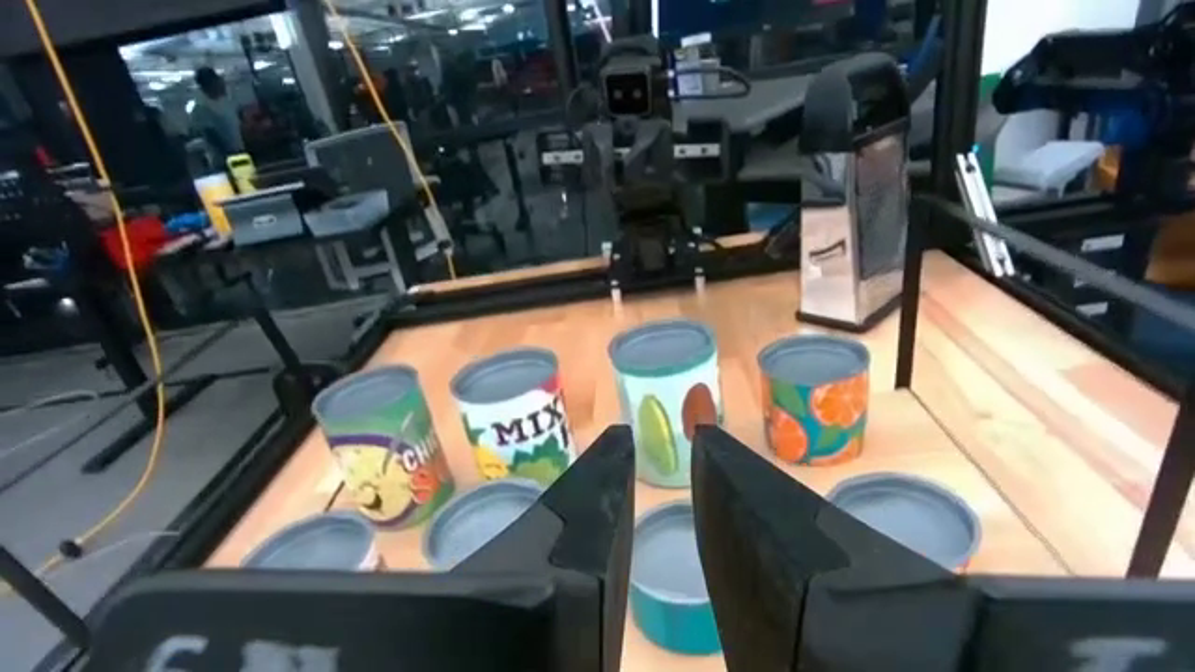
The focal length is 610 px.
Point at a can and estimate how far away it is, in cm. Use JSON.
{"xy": [661, 353], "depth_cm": 35.6}
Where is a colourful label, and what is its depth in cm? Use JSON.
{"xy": [516, 428], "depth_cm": 33.3}
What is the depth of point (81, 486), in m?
2.376
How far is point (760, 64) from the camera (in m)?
1.072
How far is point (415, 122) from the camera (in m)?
3.299
